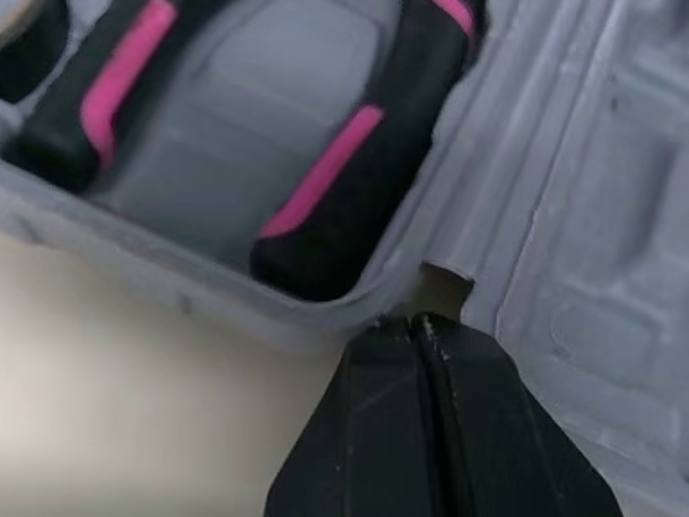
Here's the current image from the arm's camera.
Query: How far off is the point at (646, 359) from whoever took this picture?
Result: 11.1 cm
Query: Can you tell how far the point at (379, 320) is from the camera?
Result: 9.6 cm
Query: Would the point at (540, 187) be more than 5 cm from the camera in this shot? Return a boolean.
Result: true
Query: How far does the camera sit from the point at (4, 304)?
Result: 10.5 cm
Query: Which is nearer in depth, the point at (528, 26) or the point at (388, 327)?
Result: the point at (388, 327)
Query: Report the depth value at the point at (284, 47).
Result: 12.8 cm
